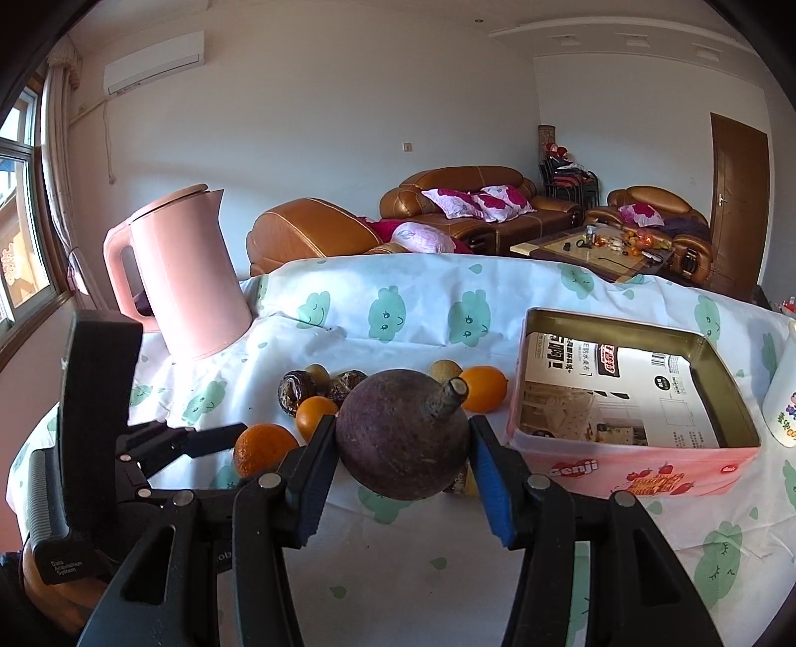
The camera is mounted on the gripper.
How wide does the hand have to open to take the dark purple round fruit @ <402, 434>?
~4.7 centimetres
Tell which is farther away: the pink tin box or the pink kettle.
the pink kettle
distance from camera to the dark purple round fruit @ <402, 434>?
~9.4 centimetres
